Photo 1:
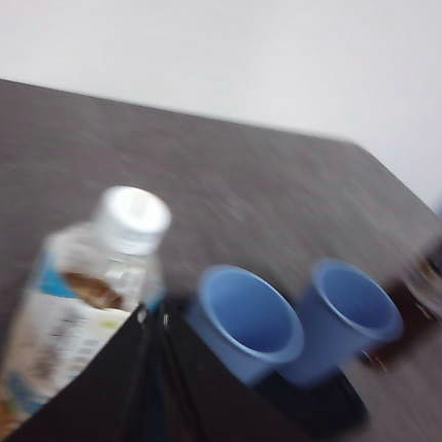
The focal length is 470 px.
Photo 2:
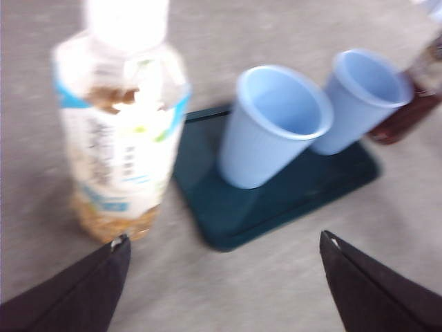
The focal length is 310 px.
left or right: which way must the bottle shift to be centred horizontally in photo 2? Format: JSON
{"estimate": "right"}

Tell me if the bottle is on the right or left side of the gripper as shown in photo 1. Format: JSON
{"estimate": "right"}

